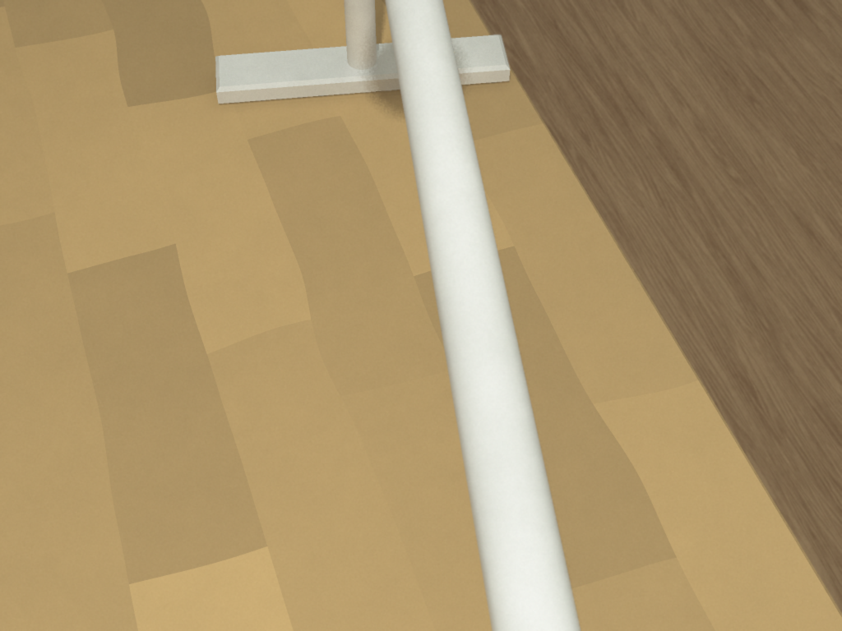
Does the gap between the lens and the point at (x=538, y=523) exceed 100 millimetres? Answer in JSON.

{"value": true}

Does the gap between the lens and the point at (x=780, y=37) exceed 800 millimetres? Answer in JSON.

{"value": true}

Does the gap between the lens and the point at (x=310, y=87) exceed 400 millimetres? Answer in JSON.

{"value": true}

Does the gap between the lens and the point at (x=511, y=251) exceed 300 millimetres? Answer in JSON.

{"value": true}

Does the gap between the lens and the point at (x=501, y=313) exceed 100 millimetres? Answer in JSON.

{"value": true}

